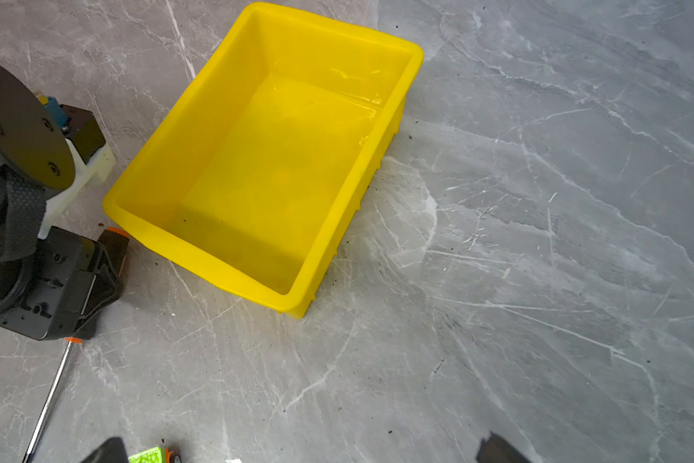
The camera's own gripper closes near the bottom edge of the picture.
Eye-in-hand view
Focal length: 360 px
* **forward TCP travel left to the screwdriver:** 14 cm.
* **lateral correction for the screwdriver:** 22 cm left.
